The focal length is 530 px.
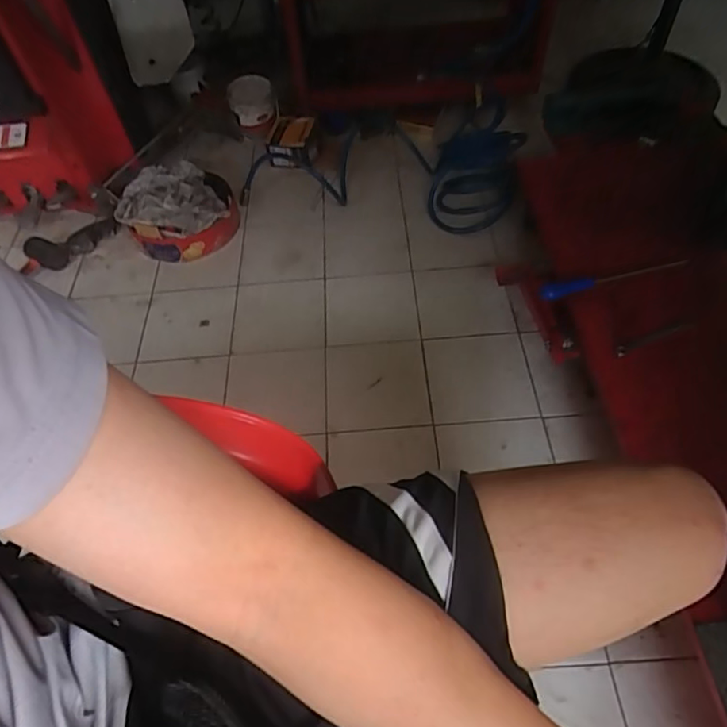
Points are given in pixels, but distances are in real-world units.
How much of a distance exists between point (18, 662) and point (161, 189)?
1.063 meters

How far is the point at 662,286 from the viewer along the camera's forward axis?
0.836 metres

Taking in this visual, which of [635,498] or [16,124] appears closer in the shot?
[635,498]

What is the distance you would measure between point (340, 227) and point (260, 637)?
3.440 feet

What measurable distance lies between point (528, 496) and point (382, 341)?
0.733m

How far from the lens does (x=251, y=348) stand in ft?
3.579

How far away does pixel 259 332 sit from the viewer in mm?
1105

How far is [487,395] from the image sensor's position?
0.990 m

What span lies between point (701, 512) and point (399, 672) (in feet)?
0.709

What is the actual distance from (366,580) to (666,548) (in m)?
0.191

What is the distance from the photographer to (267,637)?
0.881 ft

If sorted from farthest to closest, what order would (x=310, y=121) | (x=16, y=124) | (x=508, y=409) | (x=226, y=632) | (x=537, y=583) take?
1. (x=310, y=121)
2. (x=16, y=124)
3. (x=508, y=409)
4. (x=537, y=583)
5. (x=226, y=632)

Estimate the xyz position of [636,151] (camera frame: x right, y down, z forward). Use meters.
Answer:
(0.524, -0.408, 1.023)

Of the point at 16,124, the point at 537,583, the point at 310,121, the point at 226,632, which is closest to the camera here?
the point at 226,632

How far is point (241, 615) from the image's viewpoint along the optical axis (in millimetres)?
262

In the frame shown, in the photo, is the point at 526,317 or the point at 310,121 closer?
the point at 526,317

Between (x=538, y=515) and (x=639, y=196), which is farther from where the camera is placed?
(x=639, y=196)

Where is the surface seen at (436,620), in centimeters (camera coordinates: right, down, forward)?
(4.2, 14.6, 30.2)

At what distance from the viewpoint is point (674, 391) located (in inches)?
29.70

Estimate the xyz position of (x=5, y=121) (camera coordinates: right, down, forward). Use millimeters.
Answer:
(-717, -485, 1069)

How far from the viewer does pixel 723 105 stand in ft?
4.508

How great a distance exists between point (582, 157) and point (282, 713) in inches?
42.63

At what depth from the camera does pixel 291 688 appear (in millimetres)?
288
